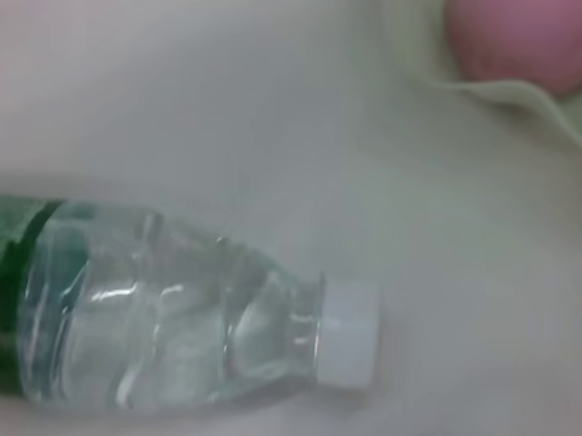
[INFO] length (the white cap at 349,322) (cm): 3.1
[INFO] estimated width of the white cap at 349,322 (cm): 1.8
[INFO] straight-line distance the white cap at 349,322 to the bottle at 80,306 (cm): 7.6
